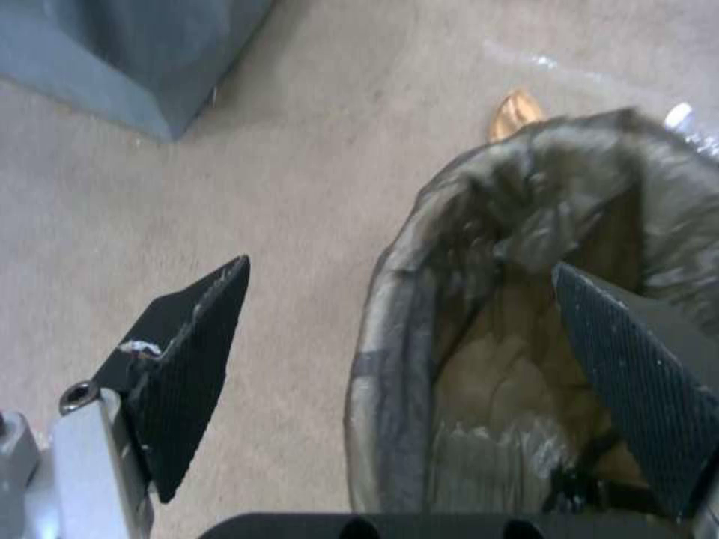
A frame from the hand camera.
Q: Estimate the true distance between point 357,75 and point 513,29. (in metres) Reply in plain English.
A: Approximately 0.295 m.
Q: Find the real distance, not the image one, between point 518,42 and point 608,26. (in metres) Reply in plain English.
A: Approximately 0.168 m.
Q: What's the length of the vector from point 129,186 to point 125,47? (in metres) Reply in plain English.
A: roughly 0.177 m
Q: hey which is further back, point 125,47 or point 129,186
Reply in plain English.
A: Farther: point 129,186
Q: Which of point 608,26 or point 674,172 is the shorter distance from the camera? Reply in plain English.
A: Point 674,172.
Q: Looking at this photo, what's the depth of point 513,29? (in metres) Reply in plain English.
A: The camera is 0.668 m from point 513,29.
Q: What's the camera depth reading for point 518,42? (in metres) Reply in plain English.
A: I'd estimate 0.652 m.
